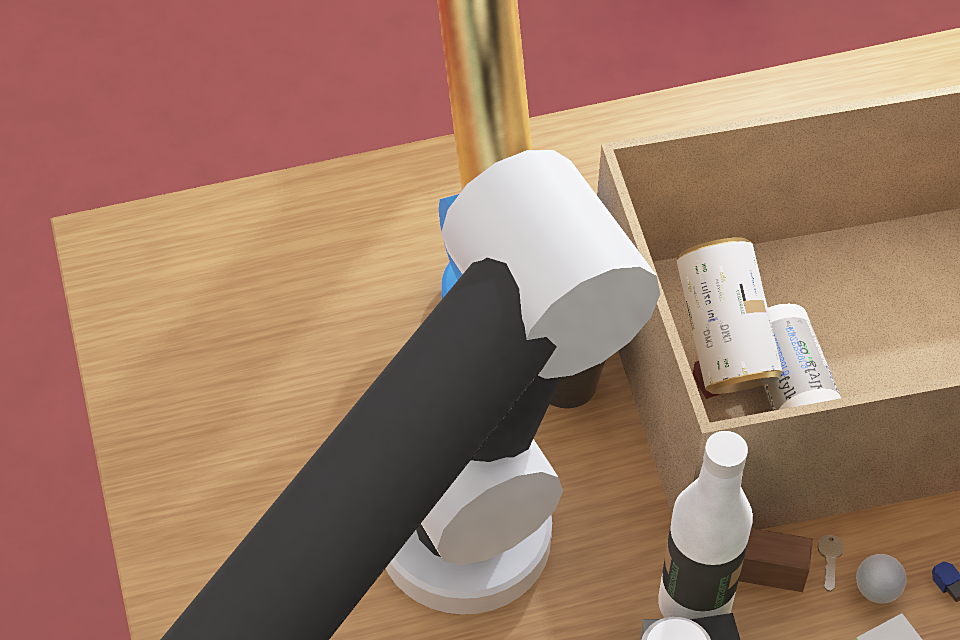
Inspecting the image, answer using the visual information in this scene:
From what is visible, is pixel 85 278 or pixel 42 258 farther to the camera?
pixel 42 258

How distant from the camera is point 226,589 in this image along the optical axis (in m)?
1.162

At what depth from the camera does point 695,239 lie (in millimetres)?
1703

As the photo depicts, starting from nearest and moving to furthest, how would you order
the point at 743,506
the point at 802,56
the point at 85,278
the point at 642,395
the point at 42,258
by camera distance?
the point at 743,506 < the point at 642,395 < the point at 85,278 < the point at 42,258 < the point at 802,56

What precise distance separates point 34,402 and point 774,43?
1256 millimetres

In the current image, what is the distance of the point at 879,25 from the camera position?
2921mm

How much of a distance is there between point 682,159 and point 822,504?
319mm

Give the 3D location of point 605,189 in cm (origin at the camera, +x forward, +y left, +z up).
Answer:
(159.5, -10.8, 11.2)

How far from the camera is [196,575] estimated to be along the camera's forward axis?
1.523m

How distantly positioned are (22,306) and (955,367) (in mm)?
1417

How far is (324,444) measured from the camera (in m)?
1.221

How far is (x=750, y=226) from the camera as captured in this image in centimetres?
170.6

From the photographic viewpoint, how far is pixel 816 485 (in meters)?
1.511

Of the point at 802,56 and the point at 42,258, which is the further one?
the point at 802,56

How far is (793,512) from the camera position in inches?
60.63

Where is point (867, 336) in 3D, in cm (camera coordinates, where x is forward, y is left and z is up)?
(166.7, -34.8, -1.5)

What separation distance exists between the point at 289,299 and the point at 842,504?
527mm
